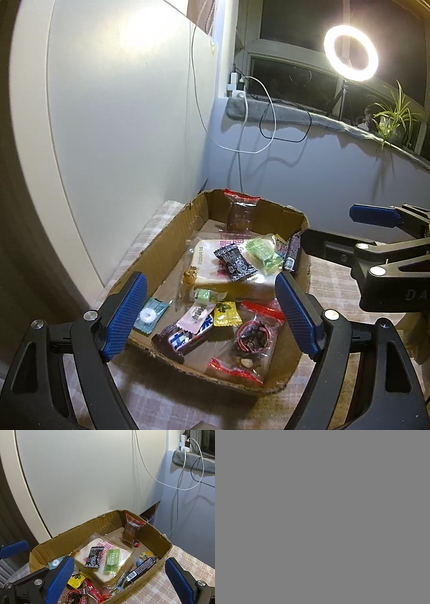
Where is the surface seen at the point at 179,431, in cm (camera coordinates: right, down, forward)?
(41.9, -54.5, 49.2)

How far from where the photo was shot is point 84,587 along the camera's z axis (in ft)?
0.596

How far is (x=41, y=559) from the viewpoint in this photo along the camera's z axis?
0.790 ft

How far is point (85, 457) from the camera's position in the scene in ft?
0.943

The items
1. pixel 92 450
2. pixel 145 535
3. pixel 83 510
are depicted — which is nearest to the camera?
pixel 145 535

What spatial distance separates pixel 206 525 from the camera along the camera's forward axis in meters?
0.486

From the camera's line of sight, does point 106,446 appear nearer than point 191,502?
Yes

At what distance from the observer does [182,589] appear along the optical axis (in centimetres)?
6.4

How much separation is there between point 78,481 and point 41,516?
133 millimetres

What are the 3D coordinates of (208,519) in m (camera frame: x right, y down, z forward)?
(0.536, 0.005, 0.468)

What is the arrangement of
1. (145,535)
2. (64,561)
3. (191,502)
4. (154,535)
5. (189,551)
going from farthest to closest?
(189,551)
(191,502)
(145,535)
(154,535)
(64,561)

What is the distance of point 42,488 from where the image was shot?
0.250m

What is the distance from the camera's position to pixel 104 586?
0.558ft

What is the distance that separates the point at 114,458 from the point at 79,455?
12.2 centimetres

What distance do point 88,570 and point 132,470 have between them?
0.376m

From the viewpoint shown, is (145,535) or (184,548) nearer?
(145,535)

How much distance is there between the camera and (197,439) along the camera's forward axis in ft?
2.445

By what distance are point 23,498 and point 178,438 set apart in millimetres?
820

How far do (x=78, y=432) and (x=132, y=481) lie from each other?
28.2 centimetres

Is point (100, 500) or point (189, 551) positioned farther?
point (189, 551)

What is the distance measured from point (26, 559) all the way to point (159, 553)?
0.490m

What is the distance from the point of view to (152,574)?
211mm

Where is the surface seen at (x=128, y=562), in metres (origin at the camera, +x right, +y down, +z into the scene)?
(0.036, 0.082, 0.201)
